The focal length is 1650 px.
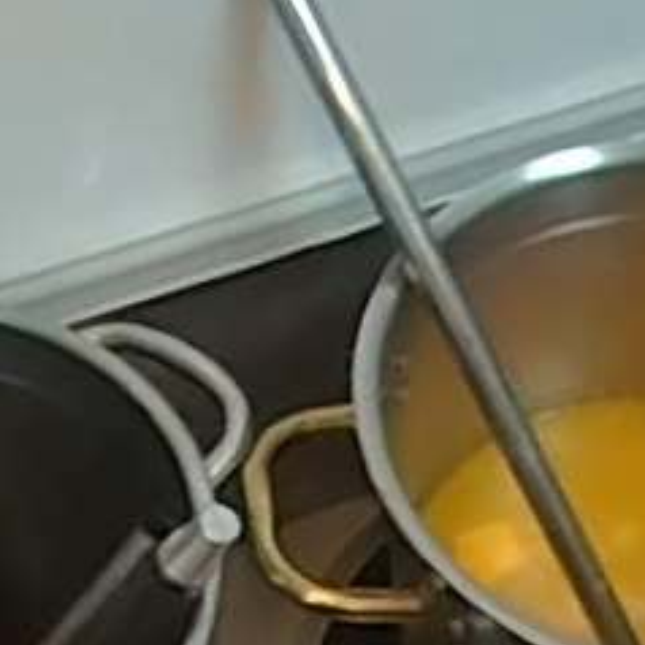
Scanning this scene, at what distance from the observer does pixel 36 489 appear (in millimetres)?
818

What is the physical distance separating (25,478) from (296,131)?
0.22m

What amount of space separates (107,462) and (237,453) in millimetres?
65

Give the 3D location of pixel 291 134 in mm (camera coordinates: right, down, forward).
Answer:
(-16, -95, 834)

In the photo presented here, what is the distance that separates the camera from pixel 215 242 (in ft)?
2.85

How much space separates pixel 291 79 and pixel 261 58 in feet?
0.06

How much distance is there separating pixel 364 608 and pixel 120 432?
0.15 meters

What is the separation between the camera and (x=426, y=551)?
0.66m

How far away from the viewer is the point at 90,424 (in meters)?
0.79

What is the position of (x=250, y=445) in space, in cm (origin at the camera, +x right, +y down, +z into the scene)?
(-3.3, 5.7, 77.6)

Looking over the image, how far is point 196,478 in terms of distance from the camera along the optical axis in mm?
674

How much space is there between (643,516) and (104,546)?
29.3 centimetres

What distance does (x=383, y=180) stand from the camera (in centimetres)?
75.9

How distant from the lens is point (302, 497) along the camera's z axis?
1.02 metres

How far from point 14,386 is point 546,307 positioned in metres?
0.30

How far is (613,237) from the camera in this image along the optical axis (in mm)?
856

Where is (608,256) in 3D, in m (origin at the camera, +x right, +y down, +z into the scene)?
(0.152, -0.035, 0.869)

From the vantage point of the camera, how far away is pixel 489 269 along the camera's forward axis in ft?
2.95
